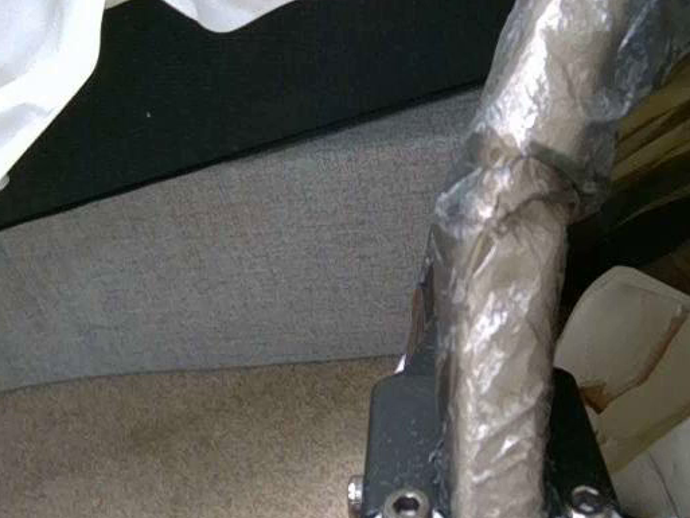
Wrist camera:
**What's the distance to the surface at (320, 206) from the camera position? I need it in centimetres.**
49.2 centimetres

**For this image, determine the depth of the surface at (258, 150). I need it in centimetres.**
47.3 centimetres

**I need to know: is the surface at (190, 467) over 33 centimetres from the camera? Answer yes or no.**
yes

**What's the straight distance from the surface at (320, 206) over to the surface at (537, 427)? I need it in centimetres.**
40.2 centimetres

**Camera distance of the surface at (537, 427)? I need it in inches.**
3.8 inches

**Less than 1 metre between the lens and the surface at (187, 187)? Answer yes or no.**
yes

